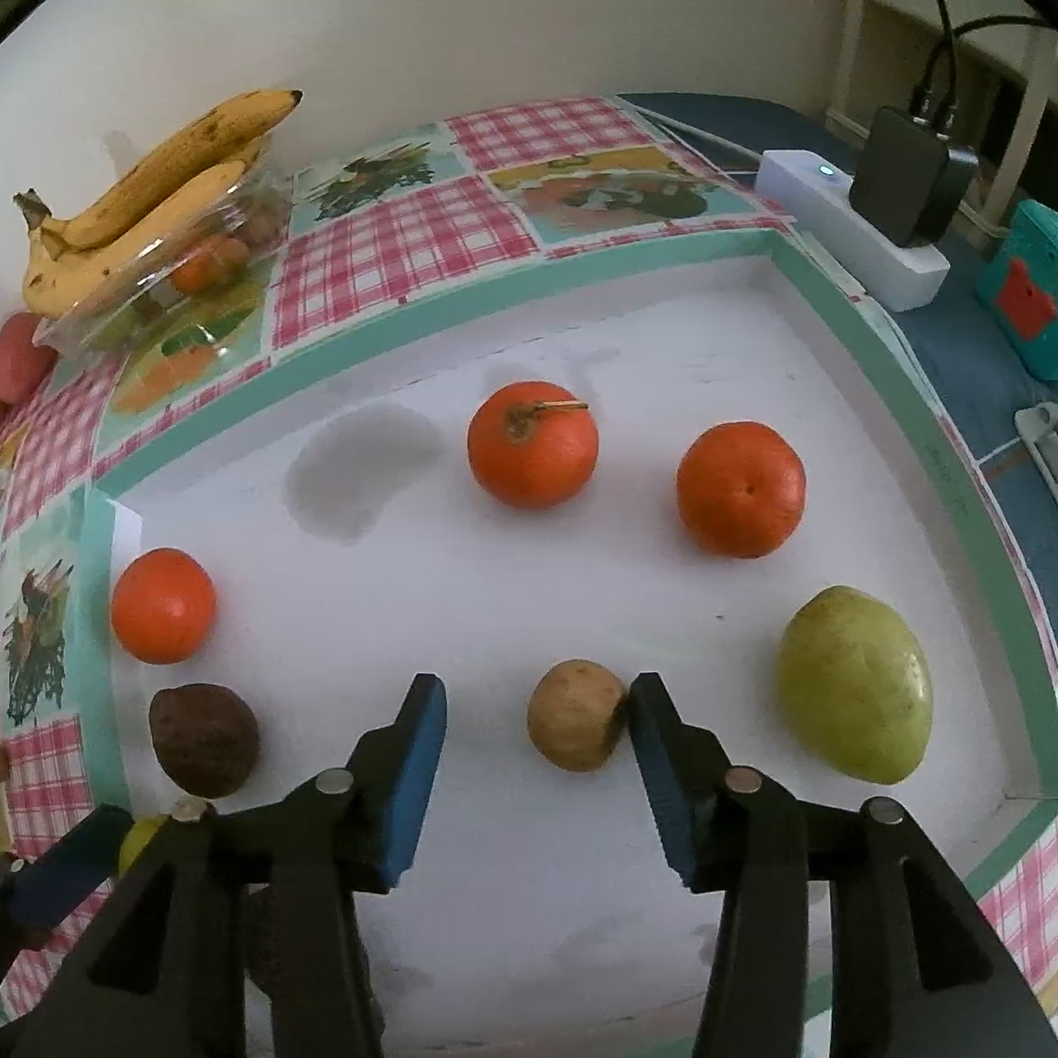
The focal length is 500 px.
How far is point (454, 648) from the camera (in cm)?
13.6
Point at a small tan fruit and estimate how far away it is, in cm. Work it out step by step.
Position in the image: (574, 714)
Edges: (532, 694), (619, 734)
Span in the image = √((619 - 532)² + (734 - 694)²) = 96 px
Real span ≈ 2.2 cm
Depth = focal length × real span / span in the image = 500 × 2.2 / 96 = 11.5 cm
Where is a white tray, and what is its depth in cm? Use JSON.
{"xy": [542, 927], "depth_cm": 10.8}
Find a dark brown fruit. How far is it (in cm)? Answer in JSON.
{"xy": [203, 729], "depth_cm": 10.7}
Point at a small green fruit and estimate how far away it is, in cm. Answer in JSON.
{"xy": [854, 684], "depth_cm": 9.0}
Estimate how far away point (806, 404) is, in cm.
15.1
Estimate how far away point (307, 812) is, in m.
0.07
